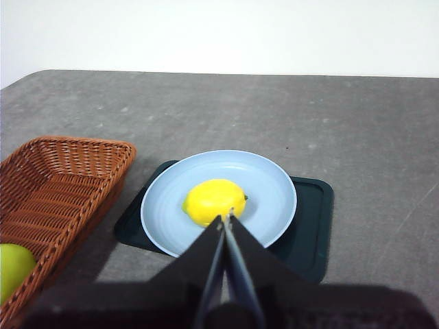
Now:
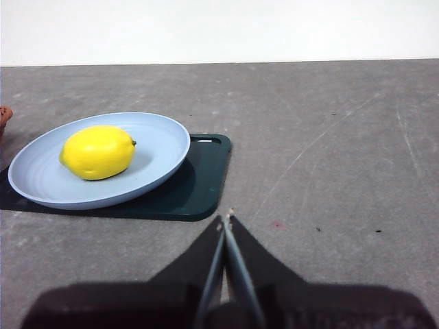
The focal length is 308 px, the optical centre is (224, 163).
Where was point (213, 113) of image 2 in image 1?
[310, 147]
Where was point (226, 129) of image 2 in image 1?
[325, 171]
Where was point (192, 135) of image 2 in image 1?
[292, 179]
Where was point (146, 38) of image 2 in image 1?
[238, 49]
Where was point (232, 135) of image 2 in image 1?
[333, 180]
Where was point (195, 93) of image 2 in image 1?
[289, 118]
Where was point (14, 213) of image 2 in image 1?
[144, 252]
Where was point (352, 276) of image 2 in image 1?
out of view
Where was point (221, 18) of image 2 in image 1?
[318, 31]
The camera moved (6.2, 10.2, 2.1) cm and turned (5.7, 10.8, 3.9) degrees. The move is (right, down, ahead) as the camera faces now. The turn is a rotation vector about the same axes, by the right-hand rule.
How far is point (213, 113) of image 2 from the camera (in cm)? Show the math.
Match in image 1: (310, 147)
Lens distortion: small
With the camera's turn undone = (310, 147) rotated by (-5.7, -10.8, -3.9) degrees = (250, 174)
Disparity in y = 174 − 113 = 61 px
Pixels from centre = 174 − 163 = 11 px
Depth = (focal length × move down − pixels from centre × move ahead) ÷ disparity = (308 × 10.2 − 11 × 2.1) ÷ 61 = (3141.6 − 23.1) ÷ 61 = 3118.5 ÷ 61 = 51.1 cm
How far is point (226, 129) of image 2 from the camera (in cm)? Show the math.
Match in image 1: (325, 171)
Lens distortion: small
With the camera's turn undone = (325, 171) rotated by (-5.7, -10.8, -3.9) degrees = (266, 196)
Disparity in y = 196 − 129 = 67 px
Pixels from centre = 196 − 163 = 33 px
Depth = (focal length × move down − pixels from centre × move ahead) ÷ disparity = (308 × 10.2 − 33 × 2.1) ÷ 67 = (3141.6 − 69.3) ÷ 67 = 3072.3 ÷ 67 = 45.9 cm
